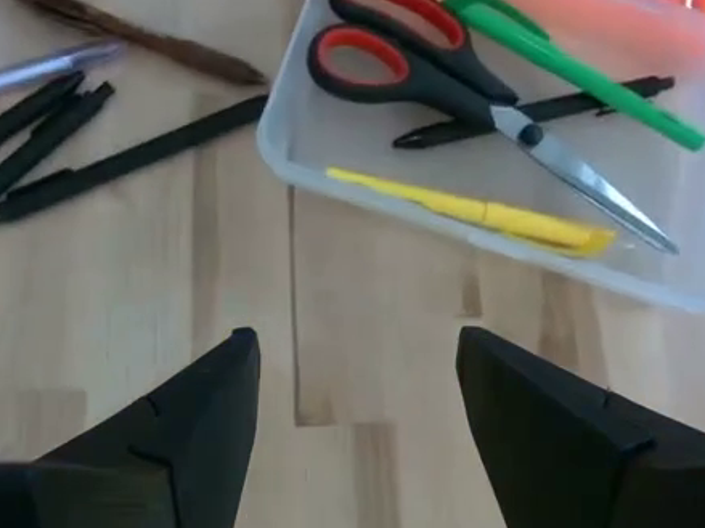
<question>If the gripper visits the yellow highlighter located at (578, 239) and then comes home, is the homeward part of the trip rightward as seen from the wrist camera?</question>
<answer>No.</answer>
<question>If someone looks at this photo as it is, which side, right or left, should they search for the green pen located at (490, 15)?</question>
<answer>Right.</answer>
